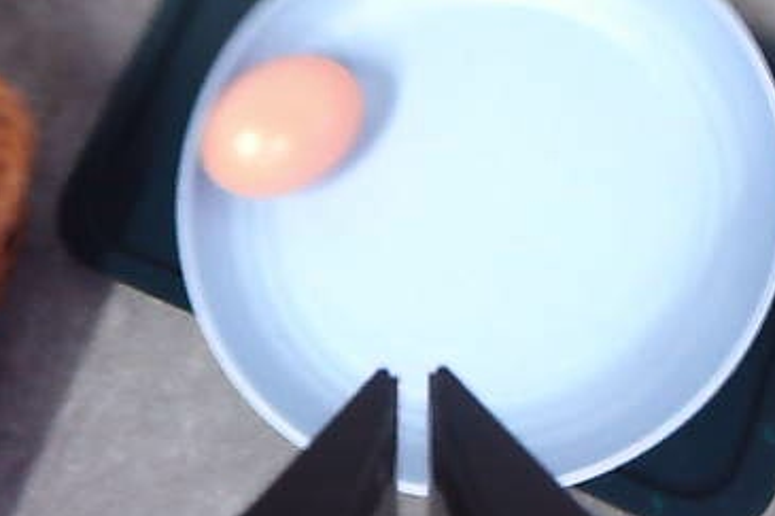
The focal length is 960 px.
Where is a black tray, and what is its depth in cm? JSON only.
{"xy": [710, 480], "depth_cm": 29.6}
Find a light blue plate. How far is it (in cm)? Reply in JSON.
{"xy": [553, 221], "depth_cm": 32.6}
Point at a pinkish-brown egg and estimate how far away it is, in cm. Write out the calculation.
Pixel: (285, 124)
Edge pixels: (204, 126), (359, 126)
Size in the image = 359 - 204 = 155 px
True size: about 5.3 cm
Distance from the camera = focal length * true size / size in the image = 960 * 5.3 / 155 = 32.8 cm
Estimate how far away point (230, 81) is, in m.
0.337
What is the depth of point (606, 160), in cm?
32.7
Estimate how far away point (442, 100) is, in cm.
34.5
